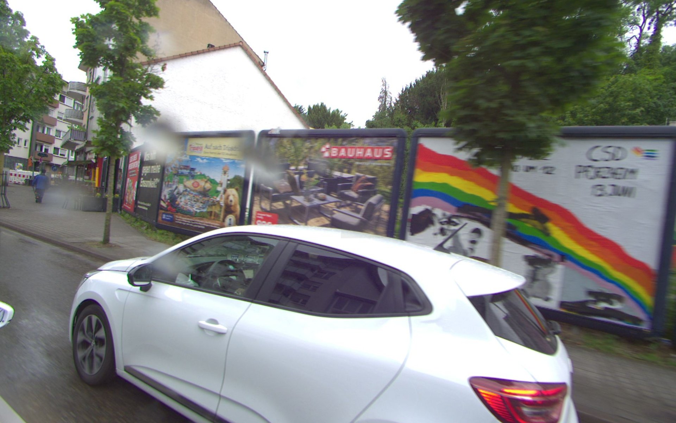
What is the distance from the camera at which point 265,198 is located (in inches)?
327

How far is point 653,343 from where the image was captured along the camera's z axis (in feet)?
15.9

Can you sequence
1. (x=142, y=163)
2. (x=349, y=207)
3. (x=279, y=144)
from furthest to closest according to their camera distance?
(x=142, y=163) > (x=279, y=144) > (x=349, y=207)

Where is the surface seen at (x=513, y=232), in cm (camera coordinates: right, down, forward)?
(279, 18, 558)

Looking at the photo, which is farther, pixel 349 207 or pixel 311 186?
pixel 311 186

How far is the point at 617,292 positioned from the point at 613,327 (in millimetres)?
494

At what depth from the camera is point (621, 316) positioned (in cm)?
486

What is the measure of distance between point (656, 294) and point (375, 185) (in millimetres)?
4501

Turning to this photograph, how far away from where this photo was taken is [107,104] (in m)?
7.92

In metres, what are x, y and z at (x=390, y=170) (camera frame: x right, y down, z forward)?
(0.98, -0.94, 6.72)

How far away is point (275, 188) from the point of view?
8.16 m

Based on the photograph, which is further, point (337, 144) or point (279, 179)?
point (279, 179)

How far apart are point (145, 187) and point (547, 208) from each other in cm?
1285

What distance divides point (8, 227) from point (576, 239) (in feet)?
46.3

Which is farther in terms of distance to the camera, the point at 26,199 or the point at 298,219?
the point at 26,199

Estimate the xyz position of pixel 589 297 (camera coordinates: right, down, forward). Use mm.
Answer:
(3646, 1075, 5074)

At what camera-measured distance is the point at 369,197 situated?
6.93 metres

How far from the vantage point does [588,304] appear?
16.7 feet

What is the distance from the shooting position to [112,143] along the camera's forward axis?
8.33 m

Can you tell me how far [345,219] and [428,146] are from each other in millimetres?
2155

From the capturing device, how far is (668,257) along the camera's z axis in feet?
15.2

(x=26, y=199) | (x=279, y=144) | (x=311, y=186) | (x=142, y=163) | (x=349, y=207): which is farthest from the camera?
(x=26, y=199)

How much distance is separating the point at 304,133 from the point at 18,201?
19.7 meters
